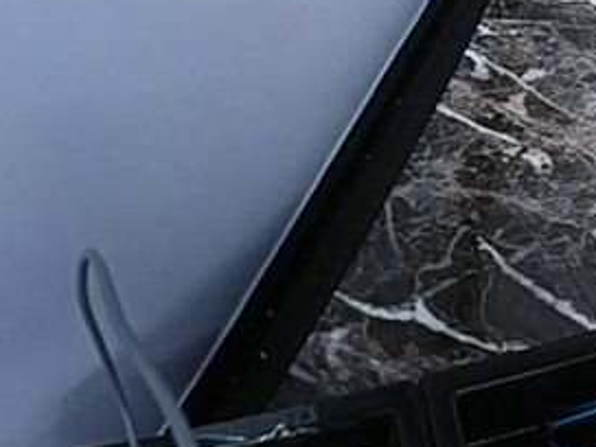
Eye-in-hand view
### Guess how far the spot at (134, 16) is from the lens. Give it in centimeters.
24.0

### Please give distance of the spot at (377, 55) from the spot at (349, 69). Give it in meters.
0.043

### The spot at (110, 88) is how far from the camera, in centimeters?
24.3

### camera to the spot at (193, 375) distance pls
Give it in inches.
15.0

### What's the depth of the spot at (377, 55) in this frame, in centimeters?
44.9

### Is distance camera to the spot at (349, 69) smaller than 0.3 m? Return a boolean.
False

